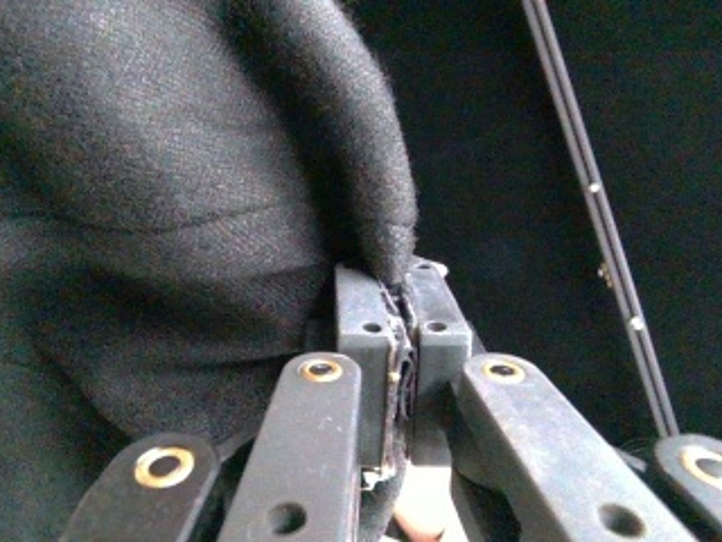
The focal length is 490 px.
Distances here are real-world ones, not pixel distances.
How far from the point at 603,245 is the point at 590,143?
239mm

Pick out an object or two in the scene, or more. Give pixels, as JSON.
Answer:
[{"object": "black cloth", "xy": [122, 204]}]

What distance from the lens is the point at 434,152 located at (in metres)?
1.260

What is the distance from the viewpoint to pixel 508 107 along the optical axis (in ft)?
3.887

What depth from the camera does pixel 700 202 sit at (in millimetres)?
1104

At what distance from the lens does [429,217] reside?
1.300 meters

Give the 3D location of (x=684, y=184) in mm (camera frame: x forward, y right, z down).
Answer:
(1105, 714, -192)

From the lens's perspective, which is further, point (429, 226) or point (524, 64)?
point (429, 226)

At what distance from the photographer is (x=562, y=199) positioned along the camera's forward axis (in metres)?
1.202

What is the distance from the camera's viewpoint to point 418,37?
1203mm

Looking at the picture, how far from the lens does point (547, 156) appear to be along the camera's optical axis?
3.899 ft

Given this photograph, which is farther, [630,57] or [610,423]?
[610,423]

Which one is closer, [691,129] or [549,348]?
[691,129]

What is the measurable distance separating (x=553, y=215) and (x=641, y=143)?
0.783 ft

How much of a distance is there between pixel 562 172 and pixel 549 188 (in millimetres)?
47

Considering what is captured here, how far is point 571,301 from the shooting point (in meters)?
1.250

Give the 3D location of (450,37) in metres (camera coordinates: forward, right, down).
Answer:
(1.183, 0.213, -0.562)

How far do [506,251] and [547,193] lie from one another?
17.3 centimetres
